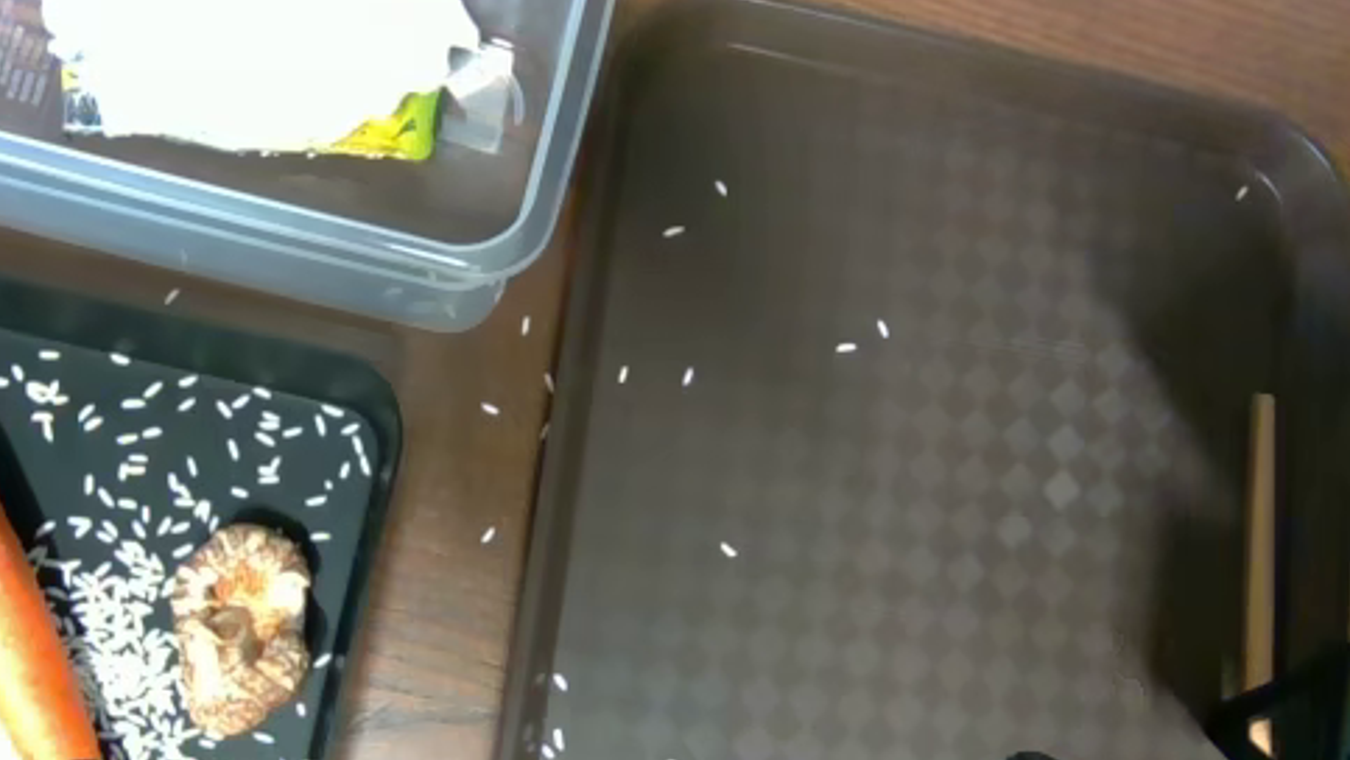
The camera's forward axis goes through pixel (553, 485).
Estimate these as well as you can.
(1) Give three numbers, x, y, z, in centimeters: the position of the small brown wrinkled food chunk relative to the camera, with axes x forward, y left, z up.
Solution: (28.2, 9.7, -3.0)
